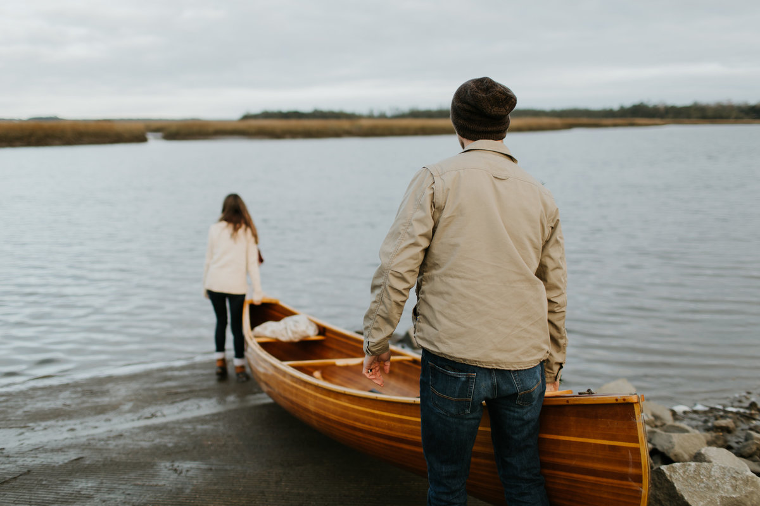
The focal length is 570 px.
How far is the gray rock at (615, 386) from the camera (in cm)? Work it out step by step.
Edge pixels: (595, 391), (636, 390)
Physical size: about 38.1 cm
Apparent size = sqrt((636 - 595)^2 + (391 - 390)^2) = 41 px
Depth = focal length * physical size / apparent size = 570 * 38.1 / 41 = 529.7 cm
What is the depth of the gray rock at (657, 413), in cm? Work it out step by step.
Edge pixels: (643, 413), (671, 413)
Physical size: about 24.7 cm
Apparent size = 671 - 643 = 28 px
Depth = focal length * physical size / apparent size = 570 * 24.7 / 28 = 502.8 cm
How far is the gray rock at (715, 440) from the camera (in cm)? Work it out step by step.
Edge pixels: (704, 437), (726, 441)
Physical size: about 18.0 cm
Apparent size = sqrt((726 - 704)^2 + (441 - 437)^2) = 22 px
Depth = focal length * physical size / apparent size = 570 * 18.0 / 22 = 466.4 cm
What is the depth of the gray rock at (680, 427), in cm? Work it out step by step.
Edge pixels: (661, 430), (698, 431)
Physical size: about 29.8 cm
Apparent size = sqrt((698 - 661)^2 + (431 - 430)^2) = 37 px
Depth = focal length * physical size / apparent size = 570 * 29.8 / 37 = 459.1 cm
